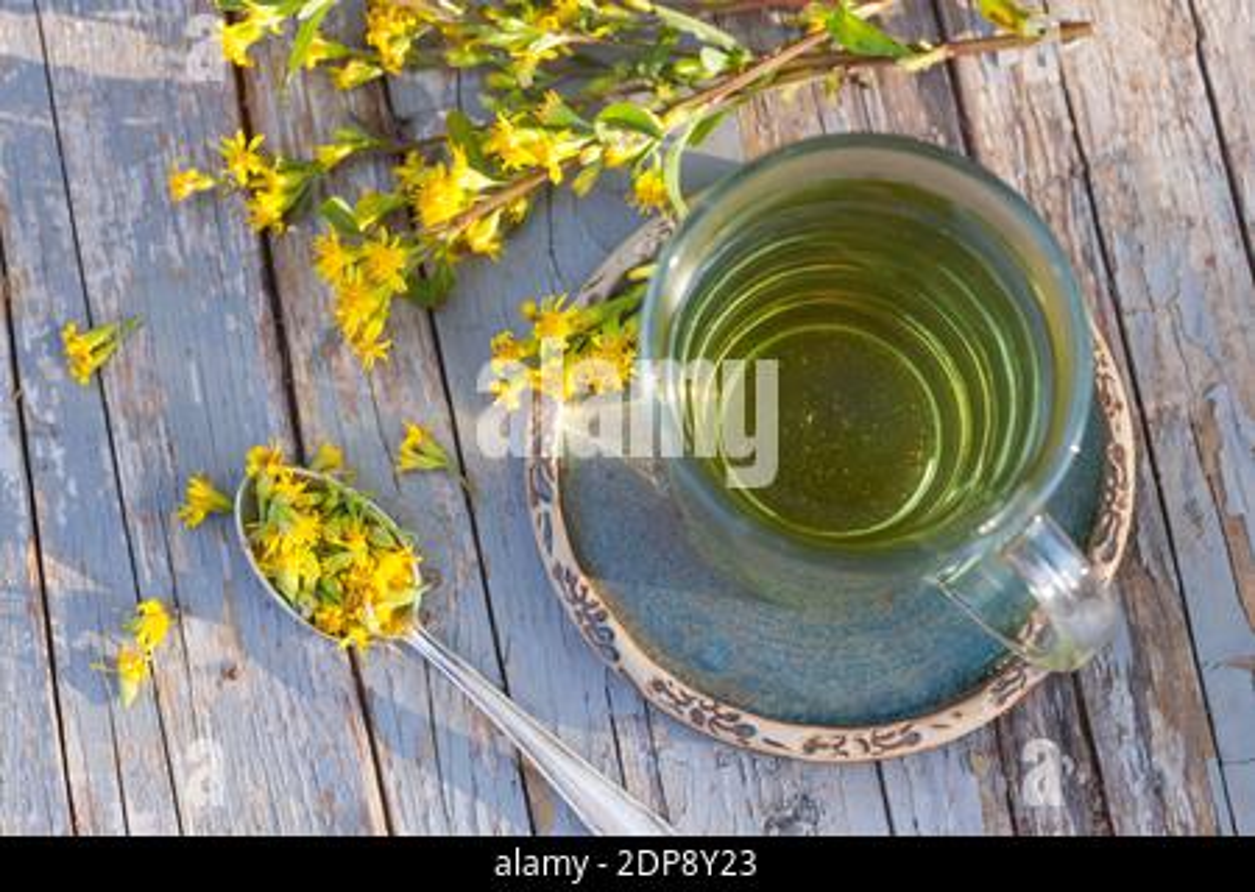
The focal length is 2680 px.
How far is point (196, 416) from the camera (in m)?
0.660
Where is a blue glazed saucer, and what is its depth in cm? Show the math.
Location: (779, 645)
Edge pixels: (550, 572), (1108, 578)
Size in pixels = sqrt((1108 - 550)^2 + (578 - 572)^2) = 558 px
Actual size ≈ 12.9 cm
Distance from the camera = focal length * actual size / size in pixels = 2680 * 12.9 / 558 = 62.0 cm
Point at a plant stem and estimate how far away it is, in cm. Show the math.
Location: (790, 73)
Edge pixels: (439, 229), (1086, 23)
Size in pixels = sqrt((1086 - 439)^2 + (229 - 23)^2) = 679 px
Actual size ≈ 15.7 cm
Distance from the camera = focal length * actual size / size in pixels = 2680 * 15.7 / 679 = 62.0 cm
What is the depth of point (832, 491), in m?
0.591
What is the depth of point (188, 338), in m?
0.662
